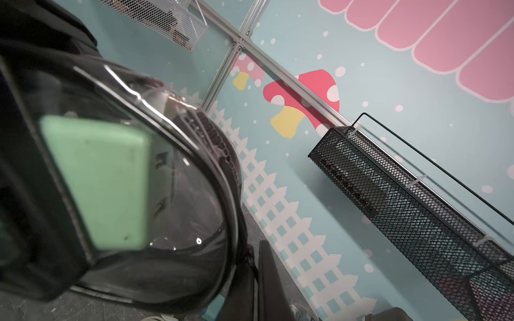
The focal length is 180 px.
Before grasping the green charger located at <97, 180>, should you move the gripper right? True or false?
false

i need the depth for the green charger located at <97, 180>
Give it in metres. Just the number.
0.055

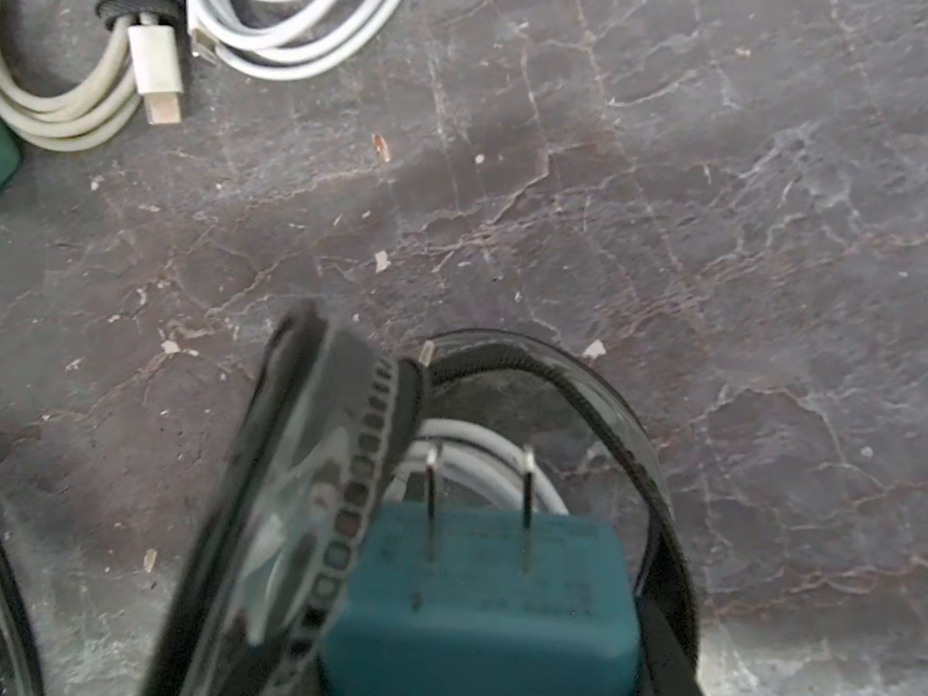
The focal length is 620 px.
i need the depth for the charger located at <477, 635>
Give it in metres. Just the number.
0.076

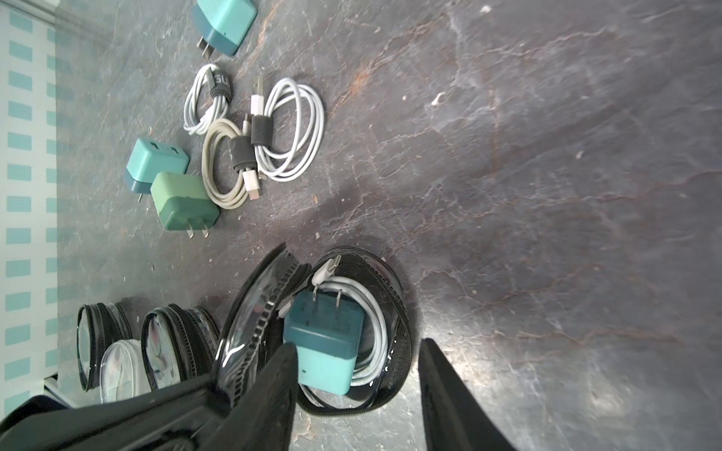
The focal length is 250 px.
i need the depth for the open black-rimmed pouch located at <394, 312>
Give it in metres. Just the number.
0.149

